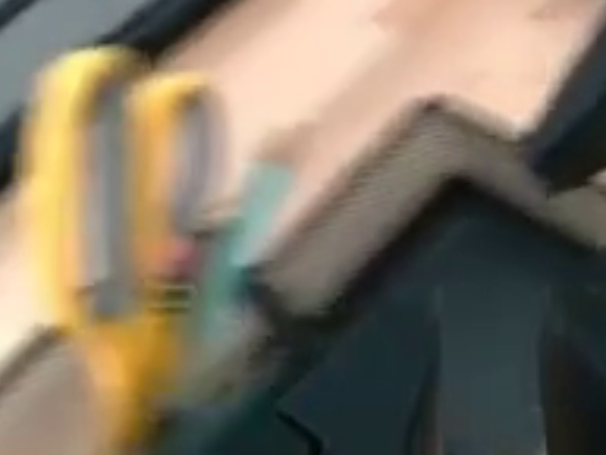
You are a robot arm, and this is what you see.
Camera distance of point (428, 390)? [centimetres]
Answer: 8.2 cm
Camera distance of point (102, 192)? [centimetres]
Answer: 25.3 cm
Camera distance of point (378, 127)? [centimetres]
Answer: 43.6 cm
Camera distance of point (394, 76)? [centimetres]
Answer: 45.1 cm
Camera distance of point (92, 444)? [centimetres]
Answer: 27.8 cm
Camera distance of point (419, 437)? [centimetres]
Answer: 7.3 cm
